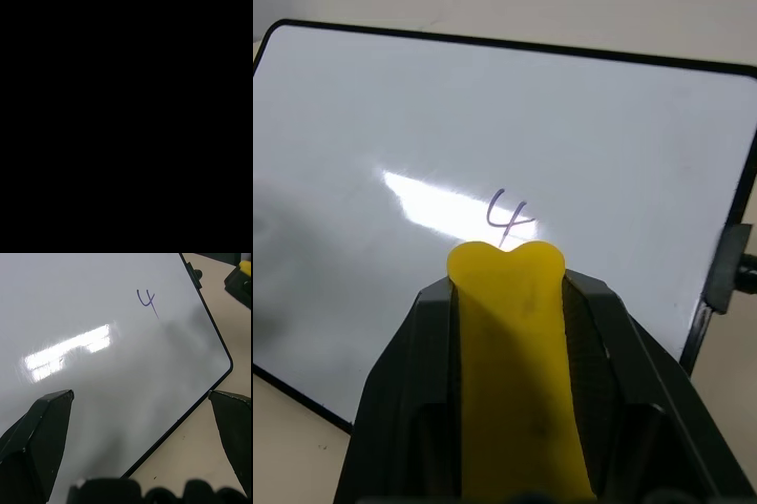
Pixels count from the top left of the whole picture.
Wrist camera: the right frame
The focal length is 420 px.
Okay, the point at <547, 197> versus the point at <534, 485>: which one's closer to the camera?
point at <534, 485>
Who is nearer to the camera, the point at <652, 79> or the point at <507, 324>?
point at <507, 324>
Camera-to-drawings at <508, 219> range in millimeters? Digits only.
187
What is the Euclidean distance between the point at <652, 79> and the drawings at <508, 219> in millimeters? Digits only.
85
